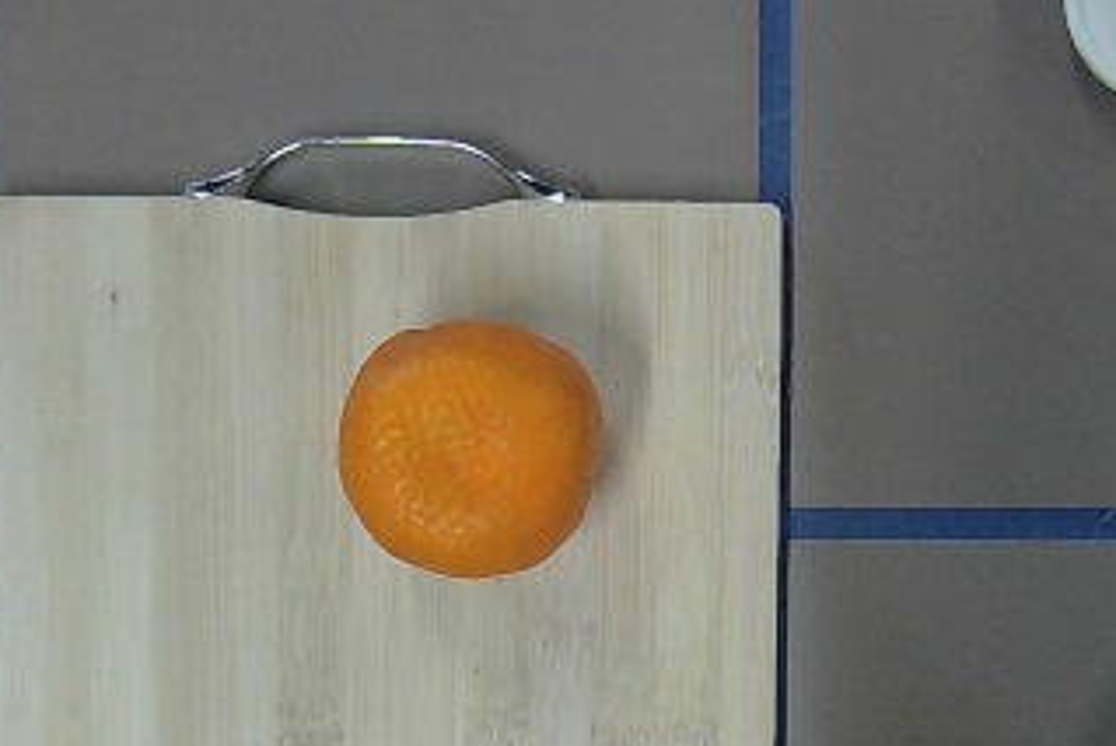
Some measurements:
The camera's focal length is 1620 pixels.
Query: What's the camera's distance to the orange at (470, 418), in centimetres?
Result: 41
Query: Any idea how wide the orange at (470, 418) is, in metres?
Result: 0.07
